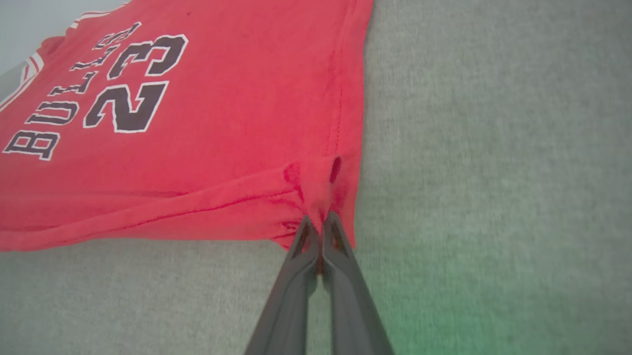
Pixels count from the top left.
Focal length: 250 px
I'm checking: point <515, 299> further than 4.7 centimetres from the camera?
Yes.
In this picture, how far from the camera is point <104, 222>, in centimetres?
14.7 centimetres.
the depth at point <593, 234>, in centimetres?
9.2 centimetres.
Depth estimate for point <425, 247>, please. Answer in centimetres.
10.8 centimetres.
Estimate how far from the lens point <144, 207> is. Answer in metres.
0.139 metres.
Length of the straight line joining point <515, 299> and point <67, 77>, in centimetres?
39.1 centimetres.
